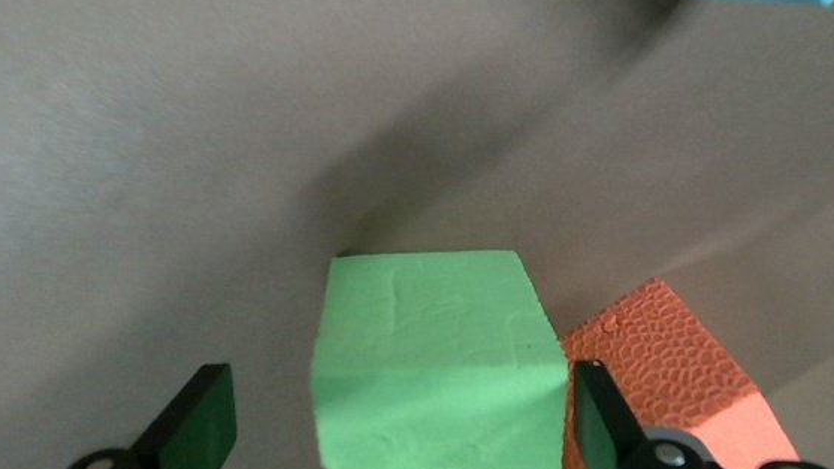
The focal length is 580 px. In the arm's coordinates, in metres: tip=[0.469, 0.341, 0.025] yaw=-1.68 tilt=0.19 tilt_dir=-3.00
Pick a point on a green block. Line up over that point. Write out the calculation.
Green block: pixel (437, 377)
Spot straight below the gripper: (405, 369)
Gap right in the image ≈ 0.008 m
Gap up in the image ≈ 0.022 m
Image right, in the arm's axes = (cos(yaw), sin(yaw)) = (cos(-1.68), sin(-1.68)) = (-0.109, -0.994)
Image up, in the arm's axes = (-sin(yaw), cos(yaw)) = (0.994, -0.109)
Move = gap right × image right + gap up × image up = 0.008 × (-0.109, -0.994) + 0.022 × (0.994, -0.109) = (0.021, -0.010) m
Target = tip + move = (0.469, 0.341) + (0.021, -0.010) = (0.490, 0.331) m
Length of the move = √(0.021² + (-0.010)²) = 0.023 m
Lined up before moving (within 0.02 m)? 0.023 ≥ 0.02, so no
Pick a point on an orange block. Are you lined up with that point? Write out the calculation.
Orange block: pixel (676, 377)
Spot straight below the gripper: (405, 369)
Gap right in the image ≈ 0.078 m
Gap up in the image ≈ -0.004 m
Image right, in the arm's axes = (cos(yaw), sin(yaw)) = (cos(-1.68), sin(-1.68)) = (-0.109, -0.994)
Image up, in the arm's axes = (-sin(yaw), cos(yaw)) = (0.994, -0.109)
Move = gap right × image right + gap up × image up = 0.078 × (-0.109, -0.994) + (-0.004) × (0.994, -0.109) = (-0.012, -0.077) m
Target = tip + move = (0.469, 0.341) + (-0.012, -0.077) = (0.457, 0.264) m
Length of the move = √((-0.012)² + (-0.077)²) = 0.078 m
Lined up (within 0.02 m)? 0.078 ≥ 0.02, so no
